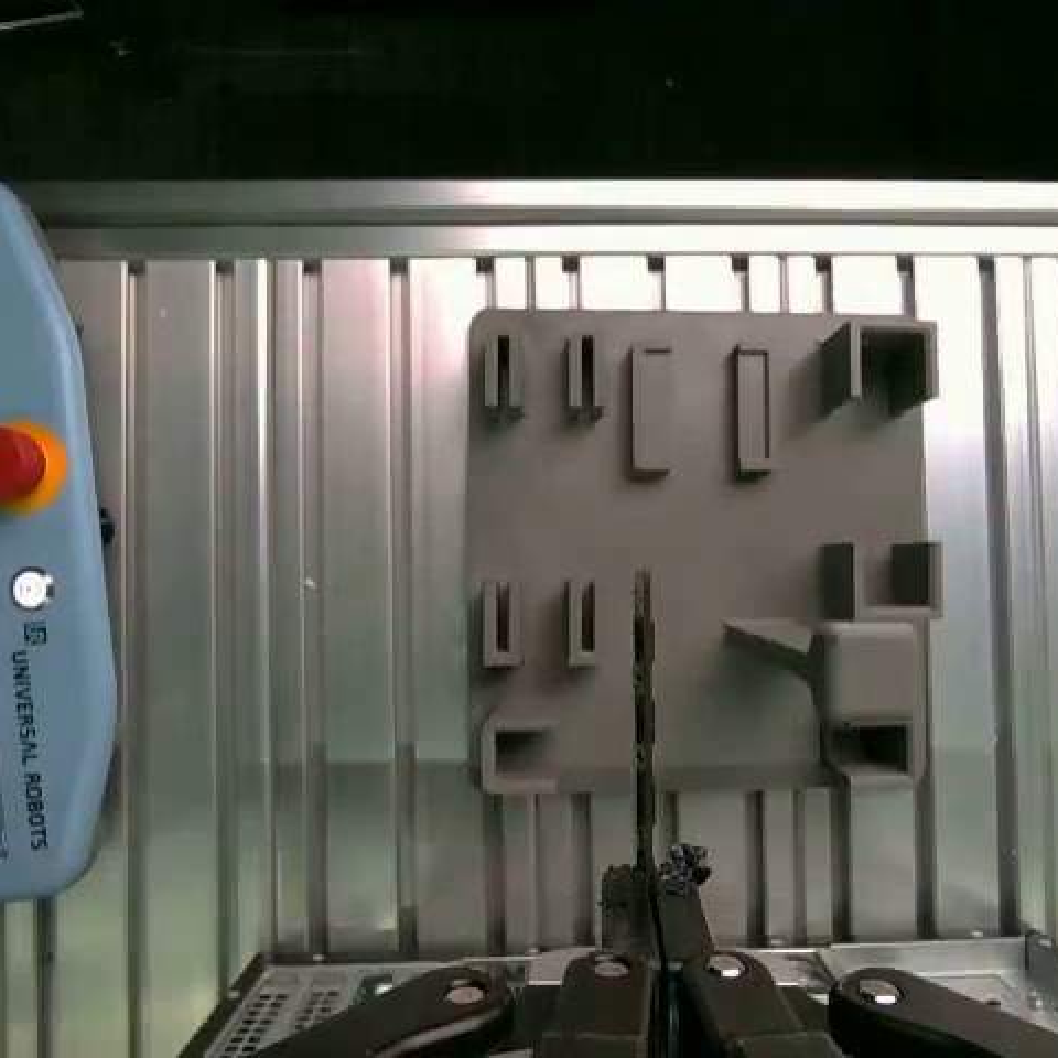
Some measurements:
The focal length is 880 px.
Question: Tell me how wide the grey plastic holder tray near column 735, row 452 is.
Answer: Approx. 20.1 centimeters.

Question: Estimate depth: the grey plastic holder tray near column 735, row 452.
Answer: Approx. 39.8 centimeters.

